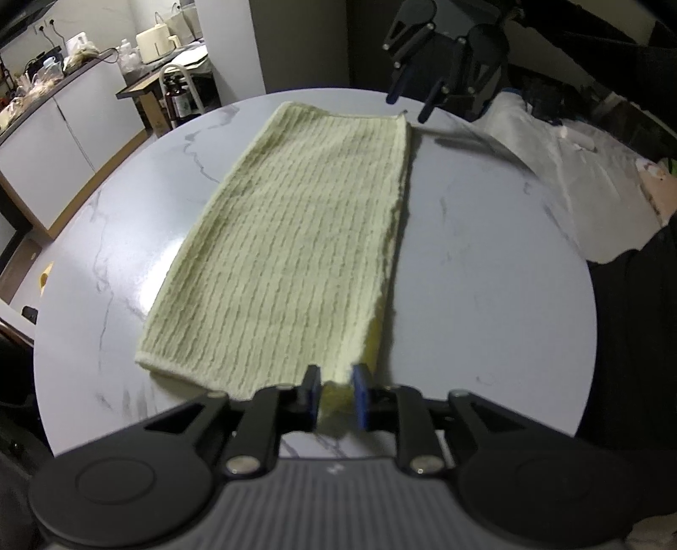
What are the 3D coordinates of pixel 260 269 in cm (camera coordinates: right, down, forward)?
(-5.4, -2.1, 23.2)

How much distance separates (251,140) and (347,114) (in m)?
0.124

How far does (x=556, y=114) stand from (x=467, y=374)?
3.866 feet

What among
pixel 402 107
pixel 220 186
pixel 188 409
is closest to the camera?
pixel 188 409

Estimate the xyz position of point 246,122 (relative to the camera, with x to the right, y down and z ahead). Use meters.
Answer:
(-0.114, -0.232, 0.361)

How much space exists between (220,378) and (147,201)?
0.233m

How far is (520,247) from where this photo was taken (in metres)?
0.231

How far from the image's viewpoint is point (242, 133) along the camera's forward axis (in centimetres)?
34.5

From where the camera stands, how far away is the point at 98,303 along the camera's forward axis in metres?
0.230

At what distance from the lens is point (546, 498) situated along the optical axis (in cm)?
4.1

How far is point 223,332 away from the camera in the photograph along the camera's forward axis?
0.208m

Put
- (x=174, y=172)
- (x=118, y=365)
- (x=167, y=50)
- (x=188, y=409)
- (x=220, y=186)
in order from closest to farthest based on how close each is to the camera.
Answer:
(x=188, y=409) → (x=118, y=365) → (x=220, y=186) → (x=174, y=172) → (x=167, y=50)

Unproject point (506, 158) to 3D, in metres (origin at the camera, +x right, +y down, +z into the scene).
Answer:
(0.199, -0.158, 0.297)

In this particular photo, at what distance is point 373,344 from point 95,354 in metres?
0.224

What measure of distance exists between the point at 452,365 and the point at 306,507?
0.530ft

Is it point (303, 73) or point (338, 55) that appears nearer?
point (303, 73)

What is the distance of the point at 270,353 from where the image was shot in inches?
7.79

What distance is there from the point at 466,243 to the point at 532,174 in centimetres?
15.8

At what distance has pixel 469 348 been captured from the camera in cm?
19.2

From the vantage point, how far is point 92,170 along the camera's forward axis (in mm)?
1410

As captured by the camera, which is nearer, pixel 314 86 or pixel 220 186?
pixel 220 186

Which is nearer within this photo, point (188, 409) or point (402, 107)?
point (188, 409)

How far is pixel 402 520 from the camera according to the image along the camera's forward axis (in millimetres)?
43
